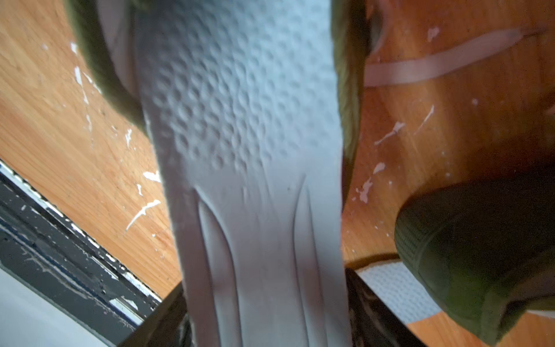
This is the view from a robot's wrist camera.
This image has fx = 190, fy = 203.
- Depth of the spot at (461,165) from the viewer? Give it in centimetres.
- ~13.9 centimetres
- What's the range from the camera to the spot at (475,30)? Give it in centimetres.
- ~11.1 centimetres
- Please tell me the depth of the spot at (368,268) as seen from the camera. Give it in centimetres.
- ~17.0 centimetres
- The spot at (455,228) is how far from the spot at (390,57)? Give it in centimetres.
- ~10.3 centimetres
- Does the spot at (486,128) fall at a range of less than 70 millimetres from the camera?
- no
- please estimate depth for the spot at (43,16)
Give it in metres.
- ~0.125 metres
